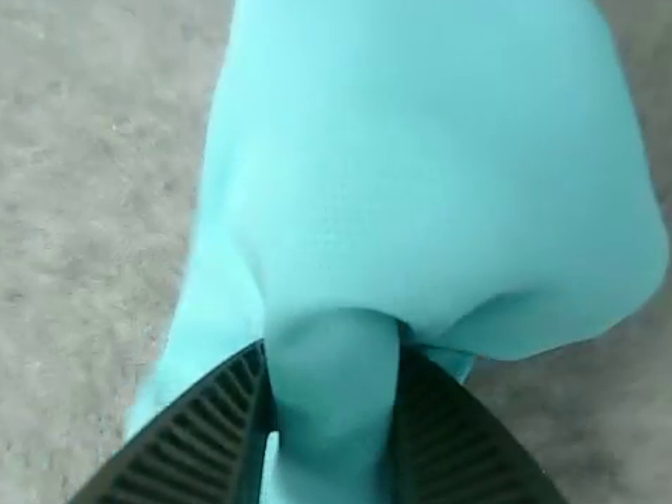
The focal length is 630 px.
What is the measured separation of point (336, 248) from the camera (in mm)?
104

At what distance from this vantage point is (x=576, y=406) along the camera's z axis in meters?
0.18

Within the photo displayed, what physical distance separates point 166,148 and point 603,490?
7.10 inches

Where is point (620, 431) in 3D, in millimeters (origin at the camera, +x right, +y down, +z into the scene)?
(81, 51, 178)

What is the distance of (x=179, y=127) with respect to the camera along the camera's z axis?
0.752 feet

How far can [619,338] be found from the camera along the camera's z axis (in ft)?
0.58

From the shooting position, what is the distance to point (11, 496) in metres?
0.25

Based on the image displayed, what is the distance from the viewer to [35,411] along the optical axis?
246mm

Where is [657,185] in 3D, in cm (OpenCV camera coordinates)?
(9.1, -1.9, 17.6)

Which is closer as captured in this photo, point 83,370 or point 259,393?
point 259,393

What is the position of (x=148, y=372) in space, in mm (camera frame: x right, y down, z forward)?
(-66, 43, 230)

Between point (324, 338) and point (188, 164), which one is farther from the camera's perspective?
point (188, 164)

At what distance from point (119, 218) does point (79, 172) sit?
2.5 centimetres

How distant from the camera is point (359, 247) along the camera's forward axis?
10.4cm

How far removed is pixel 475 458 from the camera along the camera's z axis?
9.5 cm

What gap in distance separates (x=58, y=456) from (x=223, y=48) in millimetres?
160

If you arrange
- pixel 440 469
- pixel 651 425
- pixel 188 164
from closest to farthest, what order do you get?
pixel 440 469 → pixel 651 425 → pixel 188 164

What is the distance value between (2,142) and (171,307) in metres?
0.10

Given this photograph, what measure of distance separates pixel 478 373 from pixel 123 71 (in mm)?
166

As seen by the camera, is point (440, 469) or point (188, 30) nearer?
point (440, 469)

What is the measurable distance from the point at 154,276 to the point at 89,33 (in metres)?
0.10

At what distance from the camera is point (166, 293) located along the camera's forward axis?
0.752 ft

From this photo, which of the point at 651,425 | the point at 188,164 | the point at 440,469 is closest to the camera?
the point at 440,469
